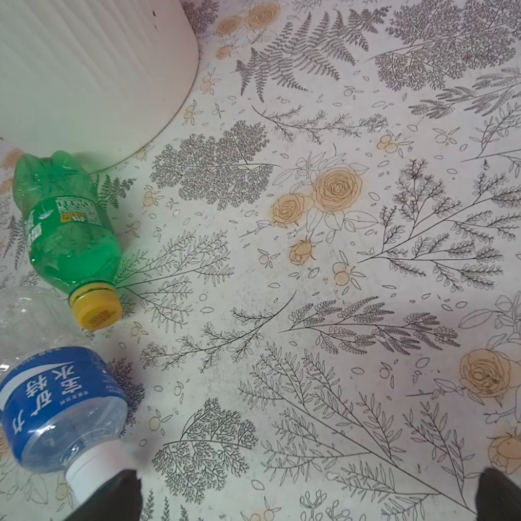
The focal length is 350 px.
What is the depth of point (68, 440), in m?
0.204
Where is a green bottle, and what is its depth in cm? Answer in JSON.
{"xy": [76, 253], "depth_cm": 25.5}
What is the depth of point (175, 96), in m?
0.345
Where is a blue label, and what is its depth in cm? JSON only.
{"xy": [59, 377], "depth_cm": 20.9}
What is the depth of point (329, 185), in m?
0.273
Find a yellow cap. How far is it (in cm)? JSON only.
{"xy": [94, 303], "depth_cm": 24.4}
